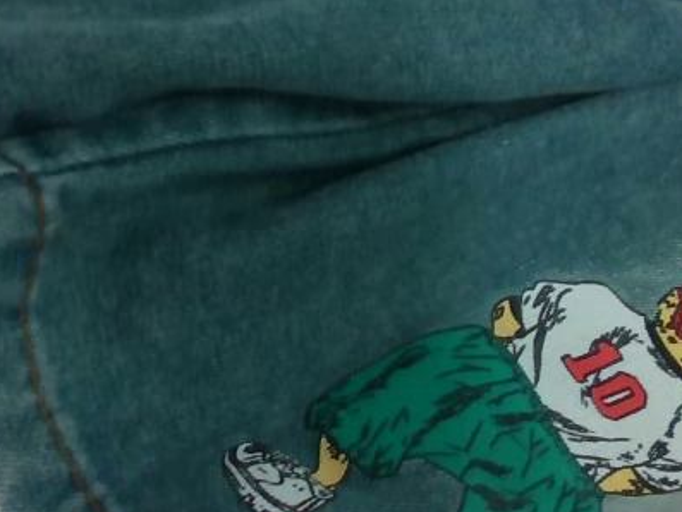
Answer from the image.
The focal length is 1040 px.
Q: farther from camera: the point at x=351, y=167 than the stitched hem at x=43, y=399?
A: yes
Q: What is the distance between the camera and the point at x=274, y=318 (centimetres)? A rough figure will do.
A: roughly 23cm
Q: What's the depth to the point at x=382, y=122 (centimetres)? A rough figure will do.
A: roughly 25cm
Q: Estimate depth: the point at x=626, y=449. (Unit: centimetres) A rough figure will do.
A: roughly 26cm
Q: From where the camera sits, does the point at x=251, y=481 lie nearer than the point at x=650, y=69?
A: yes
Q: depth from camera for the point at x=627, y=315
(Unit: centimetres) A rough figure will do.
A: roughly 28cm
